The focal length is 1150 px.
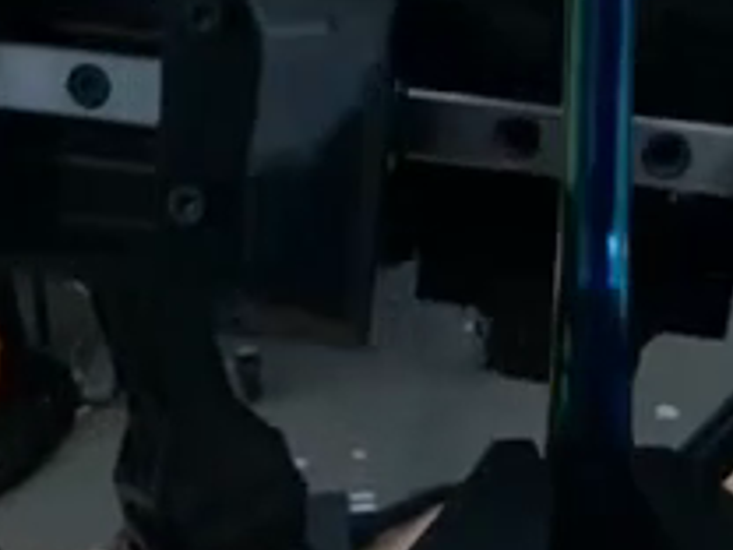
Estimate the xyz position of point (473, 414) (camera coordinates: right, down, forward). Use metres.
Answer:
(0.233, 0.297, 2.417)

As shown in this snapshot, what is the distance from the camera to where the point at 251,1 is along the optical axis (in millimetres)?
148

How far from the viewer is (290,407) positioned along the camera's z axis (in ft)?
8.409

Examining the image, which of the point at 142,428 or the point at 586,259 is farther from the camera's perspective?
the point at 142,428

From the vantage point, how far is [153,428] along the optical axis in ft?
1.761

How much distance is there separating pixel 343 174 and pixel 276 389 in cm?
252.6

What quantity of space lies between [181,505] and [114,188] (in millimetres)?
379

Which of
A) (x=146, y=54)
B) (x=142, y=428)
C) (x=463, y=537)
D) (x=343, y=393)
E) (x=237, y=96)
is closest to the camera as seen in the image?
(x=463, y=537)

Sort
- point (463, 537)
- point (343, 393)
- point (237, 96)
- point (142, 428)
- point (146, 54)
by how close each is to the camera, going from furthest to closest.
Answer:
point (343, 393) > point (142, 428) > point (146, 54) > point (237, 96) > point (463, 537)

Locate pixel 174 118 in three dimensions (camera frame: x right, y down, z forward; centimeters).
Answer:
(-2.5, -2.1, 15.5)

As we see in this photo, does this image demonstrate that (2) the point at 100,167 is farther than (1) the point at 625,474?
Yes

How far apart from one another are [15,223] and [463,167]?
0.231ft

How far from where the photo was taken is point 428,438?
92.48 inches

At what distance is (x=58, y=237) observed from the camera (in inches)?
7.27

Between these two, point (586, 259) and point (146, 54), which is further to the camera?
point (146, 54)

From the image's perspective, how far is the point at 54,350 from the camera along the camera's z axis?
2855mm

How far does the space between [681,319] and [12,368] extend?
2.752 metres

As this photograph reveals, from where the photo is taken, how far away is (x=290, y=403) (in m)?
2.582

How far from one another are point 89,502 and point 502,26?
2.324 metres

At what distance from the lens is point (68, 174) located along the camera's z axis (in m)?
0.182

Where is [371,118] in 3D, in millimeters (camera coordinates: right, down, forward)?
(1, -19, 142)

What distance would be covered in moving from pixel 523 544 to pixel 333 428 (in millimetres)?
2391

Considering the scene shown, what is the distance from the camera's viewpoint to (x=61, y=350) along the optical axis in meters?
2.913
